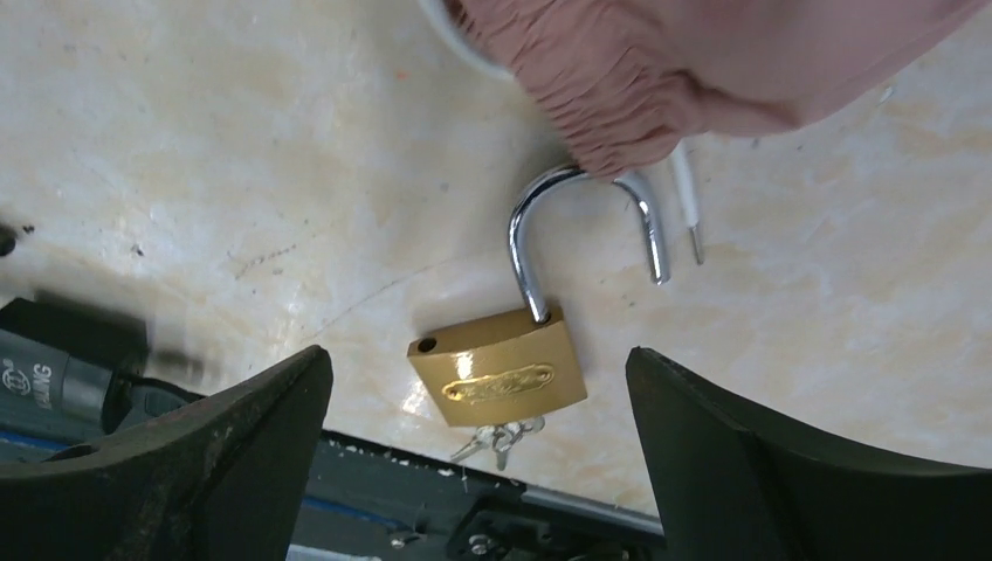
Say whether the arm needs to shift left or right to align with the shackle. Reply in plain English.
Right for the shackle.
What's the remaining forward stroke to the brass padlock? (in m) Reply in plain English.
Looks like 0.029 metres.
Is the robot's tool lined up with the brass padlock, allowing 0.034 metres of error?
no
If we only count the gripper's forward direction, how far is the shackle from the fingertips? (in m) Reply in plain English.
0.056 metres or so.
